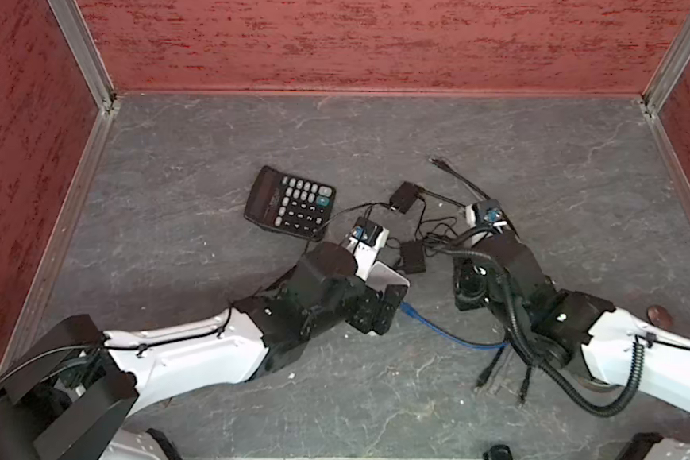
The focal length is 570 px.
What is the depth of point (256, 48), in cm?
117.6
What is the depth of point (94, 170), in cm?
113.2
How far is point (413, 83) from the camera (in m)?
1.260
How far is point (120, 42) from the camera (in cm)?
117.0
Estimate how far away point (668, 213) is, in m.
1.065
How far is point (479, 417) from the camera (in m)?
0.829
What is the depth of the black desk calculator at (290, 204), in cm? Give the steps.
Actual size ≈ 11.7 cm
Edges: (281, 233), (299, 174)
Size in the image = √((299 - 281)² + (233 - 174)²) = 62 px
Distance = focal length · actual size / size in the image = 570 · 11.7 / 62 = 107.6 cm
